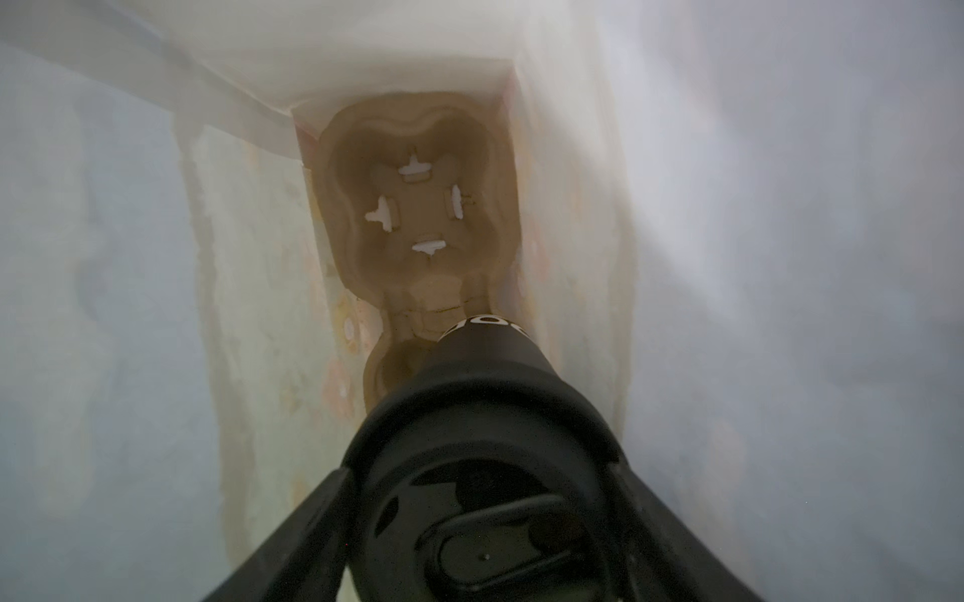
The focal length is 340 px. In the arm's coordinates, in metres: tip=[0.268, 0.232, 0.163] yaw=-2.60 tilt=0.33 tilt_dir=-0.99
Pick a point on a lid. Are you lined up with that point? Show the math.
Lid: pixel (480, 527)
Going straight down, the gripper lands at: (472, 484)
Offset right in the image ≈ 0.003 m
Offset up in the image ≈ -0.002 m
Image right, in the arm's axes = (cos(yaw), sin(yaw)) = (cos(-2.60), sin(-2.60)) = (-0.857, -0.516)
Image up, in the arm's axes = (-sin(yaw), cos(yaw)) = (0.516, -0.857)
Move = offset right * image right + offset up * image up = 0.003 * (-0.857, -0.516) + (-0.002) * (0.516, -0.857) = (-0.004, 0.000) m
Target = tip + move = (0.268, 0.232) + (-0.004, 0.000) = (0.264, 0.232) m
Distance to move = sqrt((-0.004)^2 + 0.000^2) = 0.004 m
Lined up (within 0.02 m)? 0.004 < 0.02, so yes
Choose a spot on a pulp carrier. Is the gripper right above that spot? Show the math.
Pulp carrier: pixel (417, 208)
Going straight down, the gripper lands at: (472, 484)
Offset right in the image ≈ -0.037 m
Offset up in the image ≈ 0.082 m
Image right, in the arm's axes = (cos(yaw), sin(yaw)) = (cos(-2.60), sin(-2.60)) = (-0.857, -0.516)
Image up, in the arm's axes = (-sin(yaw), cos(yaw)) = (0.516, -0.857)
Move = offset right * image right + offset up * image up = -0.037 * (-0.857, -0.516) + 0.082 * (0.516, -0.857) = (0.074, -0.051) m
Target = tip + move = (0.268, 0.232) + (0.074, -0.051) = (0.342, 0.181) m
Distance to move = sqrt(0.074^2 + (-0.051)^2) = 0.090 m
Lined up (within 0.02 m)? 0.090 >= 0.02, so no
